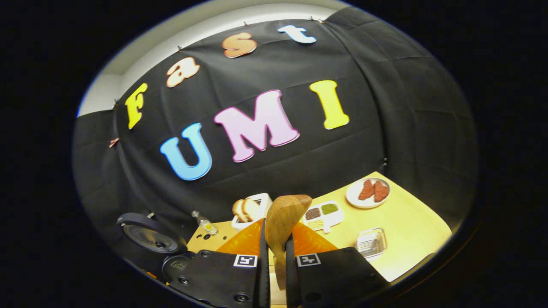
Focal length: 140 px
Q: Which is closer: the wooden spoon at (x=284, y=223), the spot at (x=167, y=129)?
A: wooden spoon at (x=284, y=223)
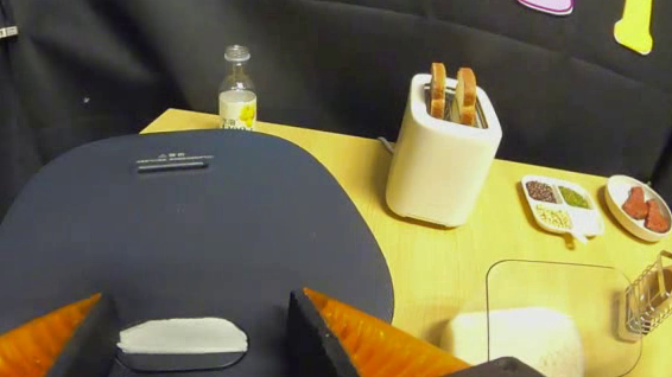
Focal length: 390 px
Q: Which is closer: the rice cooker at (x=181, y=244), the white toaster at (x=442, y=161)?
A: rice cooker
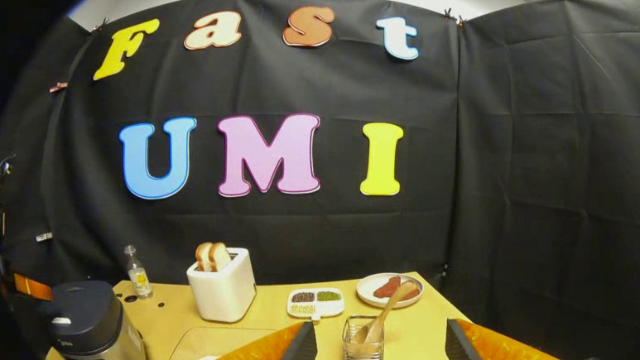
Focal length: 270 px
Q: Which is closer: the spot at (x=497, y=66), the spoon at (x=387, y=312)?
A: spoon at (x=387, y=312)
